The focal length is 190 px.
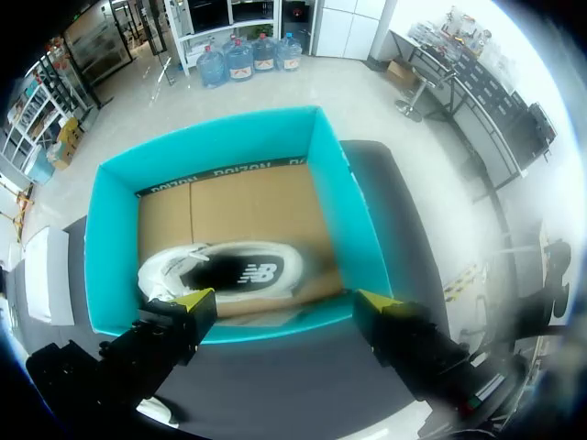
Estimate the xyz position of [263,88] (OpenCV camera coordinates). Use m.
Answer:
(-0.234, -1.329, 1.584)

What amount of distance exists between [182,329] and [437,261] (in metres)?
1.616

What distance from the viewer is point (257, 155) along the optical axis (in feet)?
1.120

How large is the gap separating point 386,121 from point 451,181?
897 millimetres

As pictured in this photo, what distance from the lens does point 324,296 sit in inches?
12.22

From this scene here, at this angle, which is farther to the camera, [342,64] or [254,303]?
[342,64]

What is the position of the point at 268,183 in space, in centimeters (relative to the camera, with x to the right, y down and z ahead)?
(-3.7, -7.5, 37.5)

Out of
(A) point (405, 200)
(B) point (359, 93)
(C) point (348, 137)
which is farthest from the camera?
(B) point (359, 93)

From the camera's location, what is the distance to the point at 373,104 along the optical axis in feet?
5.285

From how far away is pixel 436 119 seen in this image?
1.666m

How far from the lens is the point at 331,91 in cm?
162.6

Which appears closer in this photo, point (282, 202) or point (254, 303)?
point (254, 303)

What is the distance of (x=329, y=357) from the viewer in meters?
0.286

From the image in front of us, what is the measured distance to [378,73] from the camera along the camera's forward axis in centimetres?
188.9

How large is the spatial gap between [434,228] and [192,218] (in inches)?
63.17

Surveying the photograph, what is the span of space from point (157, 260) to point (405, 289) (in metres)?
0.472

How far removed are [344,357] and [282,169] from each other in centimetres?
39.1

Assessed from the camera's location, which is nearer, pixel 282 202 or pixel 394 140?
pixel 282 202

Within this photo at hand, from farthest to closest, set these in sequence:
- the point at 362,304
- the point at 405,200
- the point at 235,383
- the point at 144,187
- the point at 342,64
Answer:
the point at 342,64
the point at 405,200
the point at 144,187
the point at 235,383
the point at 362,304

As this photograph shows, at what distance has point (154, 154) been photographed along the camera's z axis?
0.843 ft

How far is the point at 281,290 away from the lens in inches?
9.84

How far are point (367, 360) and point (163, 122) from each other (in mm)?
2178

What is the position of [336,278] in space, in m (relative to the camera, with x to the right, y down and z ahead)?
(0.085, 0.098, 0.322)
